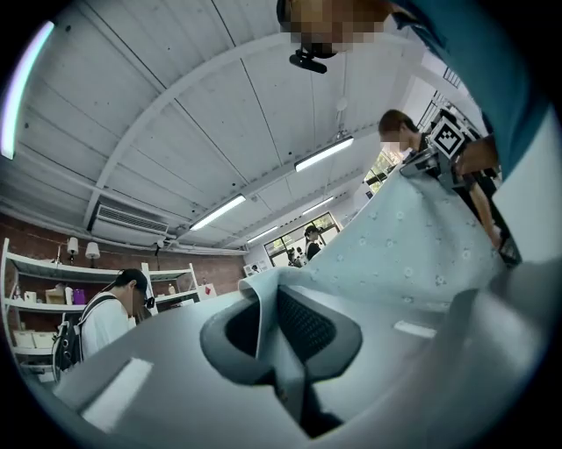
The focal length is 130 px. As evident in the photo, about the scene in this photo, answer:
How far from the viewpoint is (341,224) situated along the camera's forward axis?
5.128 metres

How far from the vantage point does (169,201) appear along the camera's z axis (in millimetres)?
1827

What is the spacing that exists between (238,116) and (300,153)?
1.409 m

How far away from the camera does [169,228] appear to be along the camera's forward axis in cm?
235.3

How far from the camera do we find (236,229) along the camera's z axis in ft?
13.084

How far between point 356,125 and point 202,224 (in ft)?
11.757

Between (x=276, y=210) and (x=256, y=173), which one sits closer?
(x=256, y=173)

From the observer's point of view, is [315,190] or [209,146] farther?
[315,190]

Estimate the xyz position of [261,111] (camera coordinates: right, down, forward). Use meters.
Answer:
(-0.189, -1.371, 1.345)

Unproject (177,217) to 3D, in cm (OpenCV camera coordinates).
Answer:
(-187.8, -9.0, 218.1)

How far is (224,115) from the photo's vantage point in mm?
1197

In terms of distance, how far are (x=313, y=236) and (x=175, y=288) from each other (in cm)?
298.1

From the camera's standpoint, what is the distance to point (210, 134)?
52.04 inches

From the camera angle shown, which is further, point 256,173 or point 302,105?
point 256,173

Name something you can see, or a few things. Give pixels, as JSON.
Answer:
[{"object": "fabric", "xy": [282, 343]}]

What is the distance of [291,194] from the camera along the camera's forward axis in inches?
142.60

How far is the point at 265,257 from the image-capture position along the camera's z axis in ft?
17.984

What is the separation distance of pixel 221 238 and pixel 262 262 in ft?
7.191
